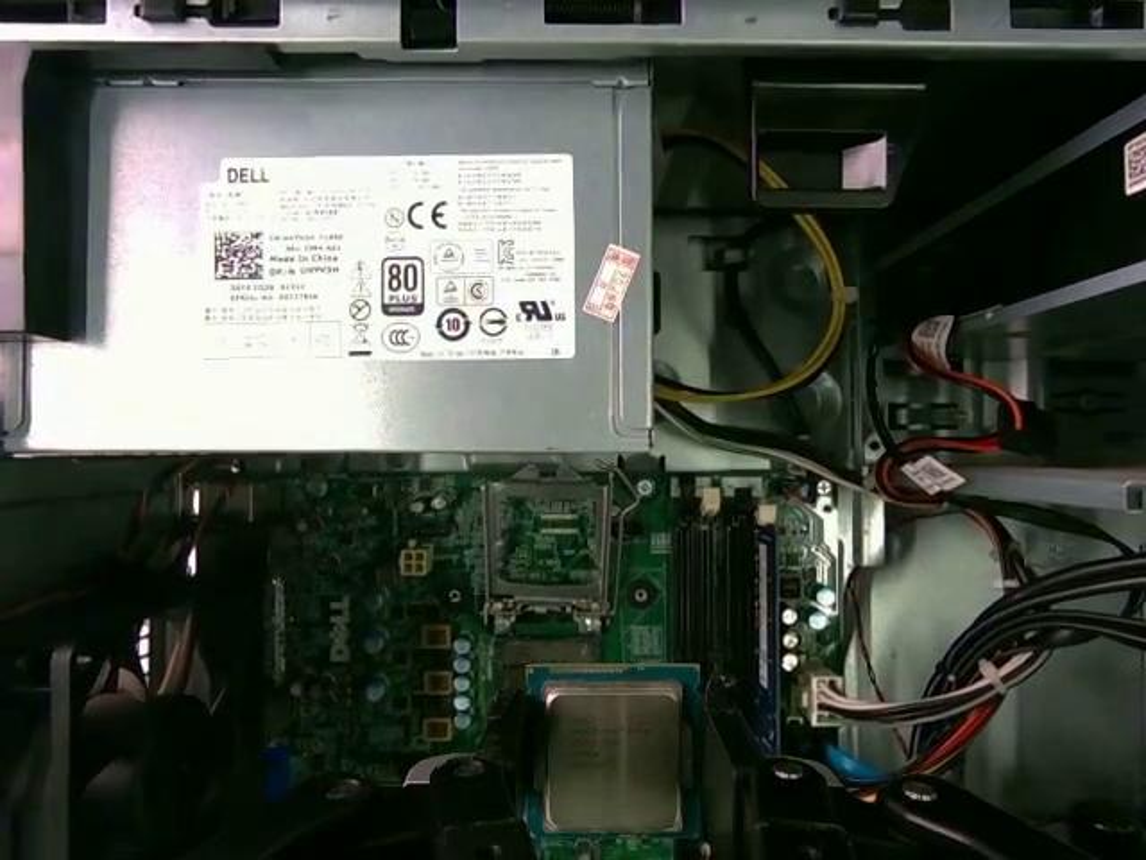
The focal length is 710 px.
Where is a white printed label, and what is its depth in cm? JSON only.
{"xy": [396, 258], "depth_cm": 14.6}
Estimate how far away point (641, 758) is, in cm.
15.0
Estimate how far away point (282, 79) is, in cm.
14.5
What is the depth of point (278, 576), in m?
0.286
